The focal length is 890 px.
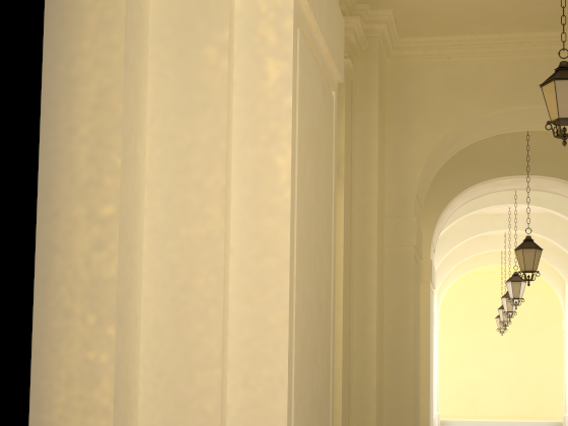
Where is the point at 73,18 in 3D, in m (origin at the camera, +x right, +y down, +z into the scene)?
(-0.96, -0.89, 4.35)

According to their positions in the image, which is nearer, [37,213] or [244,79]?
[37,213]

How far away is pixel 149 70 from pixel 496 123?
32.2 ft

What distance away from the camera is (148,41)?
458cm

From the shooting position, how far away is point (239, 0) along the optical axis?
4639 mm

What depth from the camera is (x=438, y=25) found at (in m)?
12.7

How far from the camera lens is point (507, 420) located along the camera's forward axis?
1305 inches

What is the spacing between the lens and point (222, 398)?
165 inches

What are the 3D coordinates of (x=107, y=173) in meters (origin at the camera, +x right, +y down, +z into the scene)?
(-0.80, -0.17, 4.18)

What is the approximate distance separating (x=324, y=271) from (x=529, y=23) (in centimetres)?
838

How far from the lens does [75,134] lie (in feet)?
13.9

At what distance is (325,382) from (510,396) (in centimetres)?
3420

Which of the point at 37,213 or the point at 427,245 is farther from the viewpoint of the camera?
the point at 427,245

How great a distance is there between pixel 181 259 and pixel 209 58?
995 millimetres

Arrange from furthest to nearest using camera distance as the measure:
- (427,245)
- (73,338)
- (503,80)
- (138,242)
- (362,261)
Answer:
1. (427,245)
2. (503,80)
3. (362,261)
4. (138,242)
5. (73,338)

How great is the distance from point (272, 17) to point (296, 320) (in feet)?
4.96

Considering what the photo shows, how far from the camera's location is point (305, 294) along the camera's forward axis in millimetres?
4709

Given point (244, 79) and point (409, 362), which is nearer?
point (244, 79)

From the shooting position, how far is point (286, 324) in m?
4.28

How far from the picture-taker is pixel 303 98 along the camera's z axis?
477 cm

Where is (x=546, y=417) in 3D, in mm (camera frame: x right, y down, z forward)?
(11099, 8621, 36246)

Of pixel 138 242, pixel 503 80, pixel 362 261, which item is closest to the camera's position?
pixel 138 242

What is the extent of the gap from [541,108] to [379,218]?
3.01 meters
